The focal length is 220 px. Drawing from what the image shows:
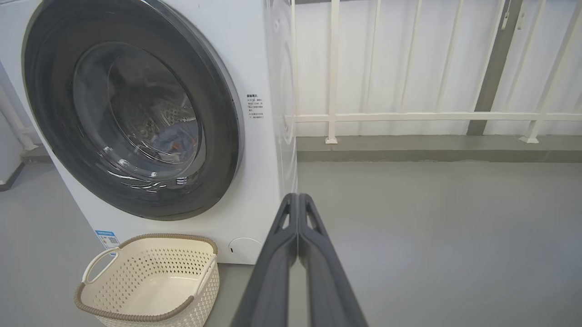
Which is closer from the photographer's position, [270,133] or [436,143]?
[270,133]

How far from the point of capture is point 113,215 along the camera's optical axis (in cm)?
56.7

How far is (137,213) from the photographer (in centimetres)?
50.9

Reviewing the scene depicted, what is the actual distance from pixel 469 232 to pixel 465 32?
2.886 feet

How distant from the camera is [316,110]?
1.137 m

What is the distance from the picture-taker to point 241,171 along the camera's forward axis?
0.469 m

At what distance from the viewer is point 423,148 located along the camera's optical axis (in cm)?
107.6

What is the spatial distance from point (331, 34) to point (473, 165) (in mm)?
908

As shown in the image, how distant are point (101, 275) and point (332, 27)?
1.114 meters

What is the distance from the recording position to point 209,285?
0.475m

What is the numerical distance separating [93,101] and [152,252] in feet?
1.295

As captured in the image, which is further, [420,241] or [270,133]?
[420,241]

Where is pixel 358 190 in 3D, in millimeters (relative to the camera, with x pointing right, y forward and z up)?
(285, 925, -115)

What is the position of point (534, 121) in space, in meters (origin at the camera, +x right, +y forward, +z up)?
(1.203, 1.041, 0.200)

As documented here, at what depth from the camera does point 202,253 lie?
56.0 centimetres

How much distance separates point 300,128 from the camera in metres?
1.200

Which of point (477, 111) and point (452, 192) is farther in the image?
point (477, 111)
